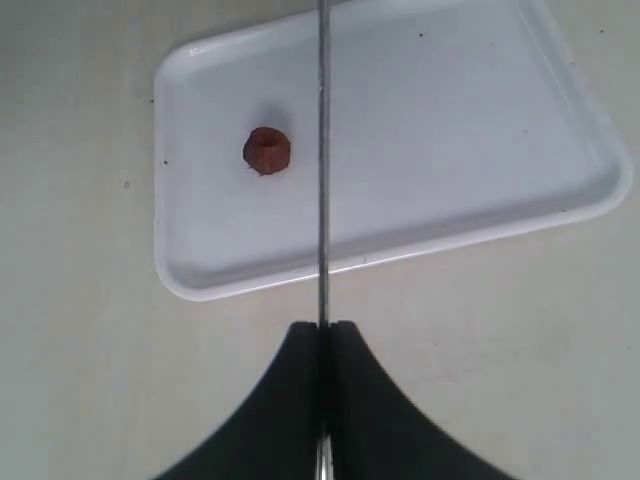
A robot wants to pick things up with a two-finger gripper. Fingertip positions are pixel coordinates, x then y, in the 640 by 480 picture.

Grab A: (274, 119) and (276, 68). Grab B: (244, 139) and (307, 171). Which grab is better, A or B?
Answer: B

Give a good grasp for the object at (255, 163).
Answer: [[232, 176], [308, 141]]

